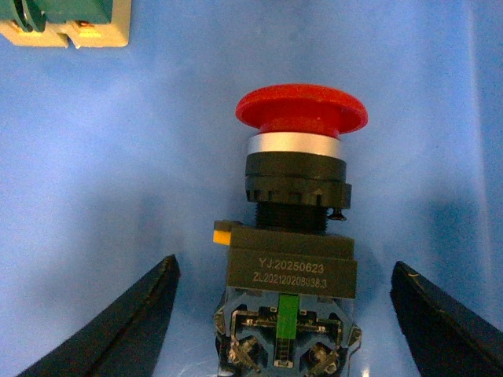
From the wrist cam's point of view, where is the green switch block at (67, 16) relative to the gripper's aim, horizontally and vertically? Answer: 0.068 metres left, then 0.069 metres up
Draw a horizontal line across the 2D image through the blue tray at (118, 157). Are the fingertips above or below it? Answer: below
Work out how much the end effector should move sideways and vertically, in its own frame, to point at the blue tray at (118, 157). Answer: 0.057 metres left, then 0.024 metres up
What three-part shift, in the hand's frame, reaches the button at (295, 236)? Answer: 0.002 metres right, then 0.021 metres up, then 0.015 metres back
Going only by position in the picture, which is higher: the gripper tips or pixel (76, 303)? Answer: the gripper tips
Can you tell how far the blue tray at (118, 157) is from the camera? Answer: approximately 0.113 metres
